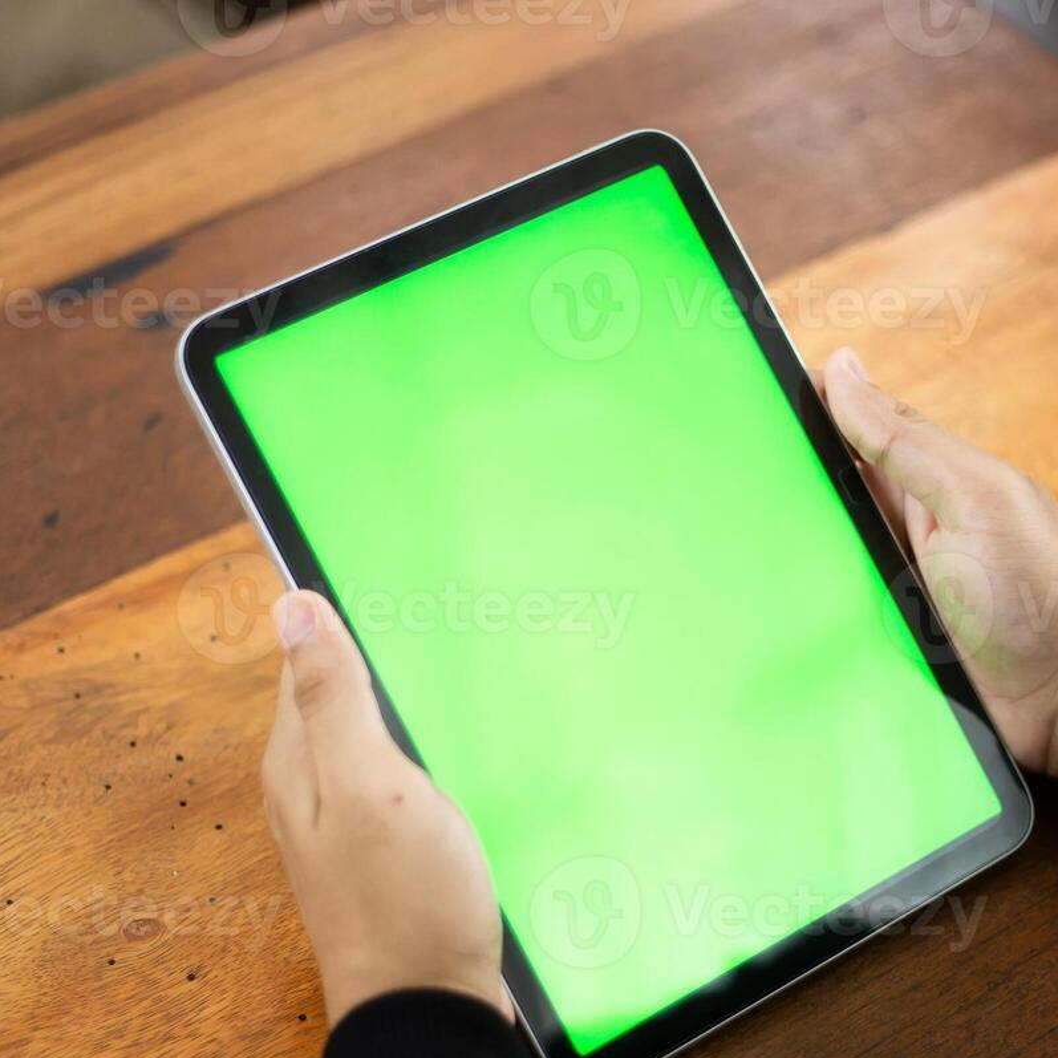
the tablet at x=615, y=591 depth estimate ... 51.9 centimetres.
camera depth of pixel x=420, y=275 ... 51.5 centimetres.
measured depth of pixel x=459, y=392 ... 51.6 centimetres.
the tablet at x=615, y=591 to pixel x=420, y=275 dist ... 10.5 centimetres.
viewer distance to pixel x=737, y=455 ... 53.5 centimetres.
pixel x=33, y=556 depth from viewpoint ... 56.2 centimetres.
